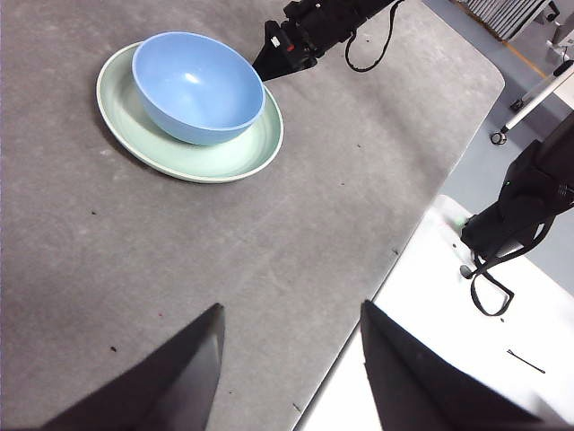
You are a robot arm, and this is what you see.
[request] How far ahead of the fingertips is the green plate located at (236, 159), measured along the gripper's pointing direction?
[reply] roughly 14 inches
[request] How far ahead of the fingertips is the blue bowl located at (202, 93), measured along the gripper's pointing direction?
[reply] roughly 16 inches
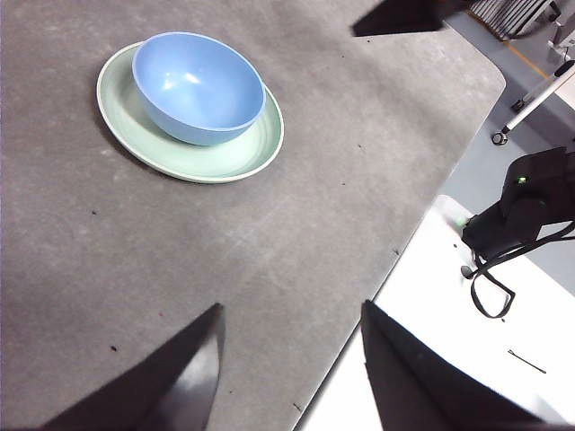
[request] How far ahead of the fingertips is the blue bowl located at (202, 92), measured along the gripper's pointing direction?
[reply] roughly 16 inches
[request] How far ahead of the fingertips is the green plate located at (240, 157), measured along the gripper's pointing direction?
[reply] roughly 14 inches
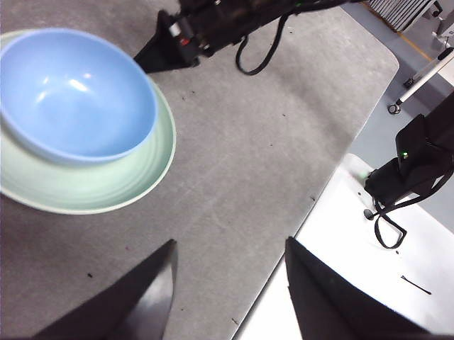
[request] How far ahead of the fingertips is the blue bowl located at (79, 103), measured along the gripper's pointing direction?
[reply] roughly 10 inches
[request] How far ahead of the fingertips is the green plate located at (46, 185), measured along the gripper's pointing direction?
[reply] roughly 7 inches
